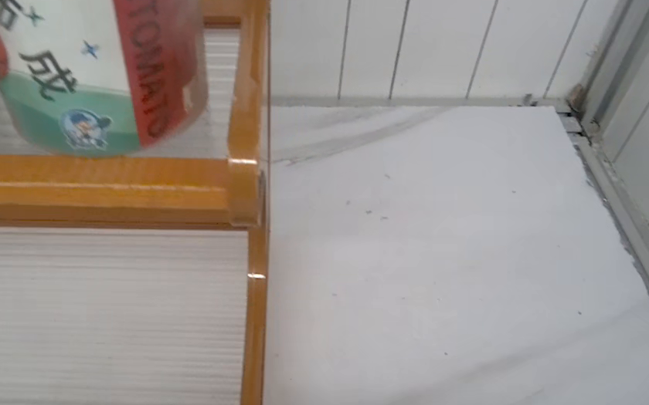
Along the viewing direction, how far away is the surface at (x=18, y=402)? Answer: 0.277 meters.
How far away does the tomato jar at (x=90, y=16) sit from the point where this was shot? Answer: 0.167 meters.
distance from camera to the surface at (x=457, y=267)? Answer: 0.385 meters.
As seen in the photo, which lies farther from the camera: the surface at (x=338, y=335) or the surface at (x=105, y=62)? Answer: The surface at (x=338, y=335).
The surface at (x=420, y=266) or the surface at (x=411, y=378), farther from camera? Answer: The surface at (x=420, y=266).
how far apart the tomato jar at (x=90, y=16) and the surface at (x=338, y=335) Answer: 0.230 meters.
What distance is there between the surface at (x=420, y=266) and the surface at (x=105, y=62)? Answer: 0.264 meters.
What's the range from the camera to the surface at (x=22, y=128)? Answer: 0.199 meters.
